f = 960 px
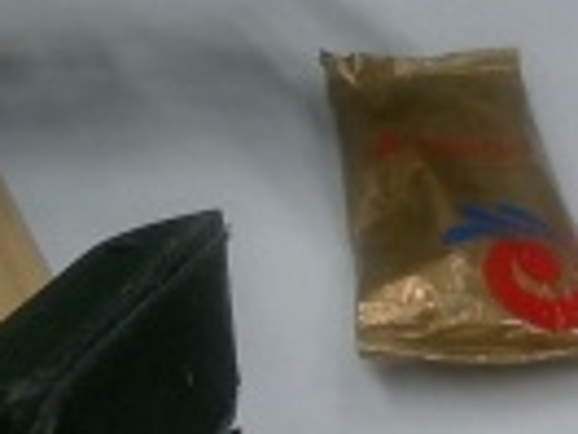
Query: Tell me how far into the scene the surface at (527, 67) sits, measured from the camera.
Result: 46.8 centimeters.
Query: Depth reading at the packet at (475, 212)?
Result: 32.9 centimeters.
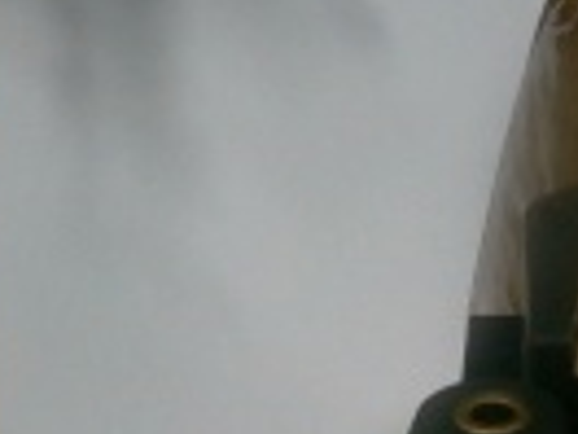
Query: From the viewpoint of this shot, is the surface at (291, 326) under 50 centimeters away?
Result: Yes.
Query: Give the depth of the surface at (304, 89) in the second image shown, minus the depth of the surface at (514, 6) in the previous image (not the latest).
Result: -12.3 centimeters.
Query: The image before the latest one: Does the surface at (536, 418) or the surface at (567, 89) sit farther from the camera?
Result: The surface at (567, 89).
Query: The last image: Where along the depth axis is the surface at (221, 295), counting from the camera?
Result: 34.6 centimeters.
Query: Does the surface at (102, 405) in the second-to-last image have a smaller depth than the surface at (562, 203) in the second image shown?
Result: Yes.
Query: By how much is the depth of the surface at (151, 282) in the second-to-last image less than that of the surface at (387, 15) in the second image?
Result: 33.7 centimeters.
